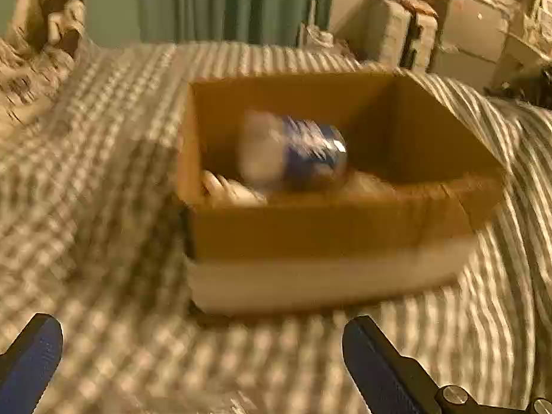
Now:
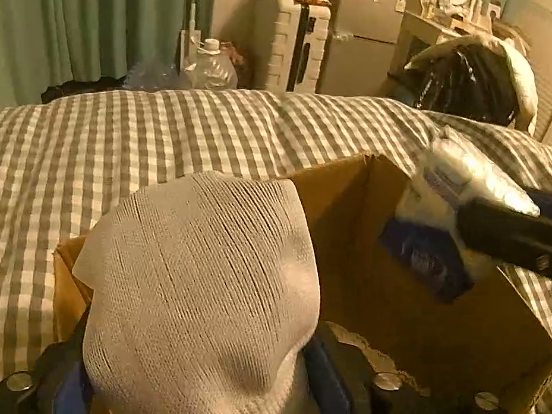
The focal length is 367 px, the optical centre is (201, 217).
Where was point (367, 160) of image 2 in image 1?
[394, 77]
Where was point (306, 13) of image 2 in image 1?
[414, 21]
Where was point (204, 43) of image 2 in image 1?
[320, 35]
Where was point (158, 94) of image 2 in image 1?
[267, 48]
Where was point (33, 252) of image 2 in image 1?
[163, 114]
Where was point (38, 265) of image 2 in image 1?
[166, 119]
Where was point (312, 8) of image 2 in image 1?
[420, 17]
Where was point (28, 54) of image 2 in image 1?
[157, 24]
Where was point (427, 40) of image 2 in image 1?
[525, 63]
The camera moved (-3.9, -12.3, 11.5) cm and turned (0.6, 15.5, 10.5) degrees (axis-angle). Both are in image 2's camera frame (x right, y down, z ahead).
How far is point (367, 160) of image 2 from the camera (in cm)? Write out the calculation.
Match in image 1: (394, 77)
Lens distortion: too large to triangulate
Depth: about 22.9 cm
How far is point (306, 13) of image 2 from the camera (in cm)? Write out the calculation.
Match in image 1: (414, 21)
Lens distortion: too large to triangulate
Depth: about 140.1 cm
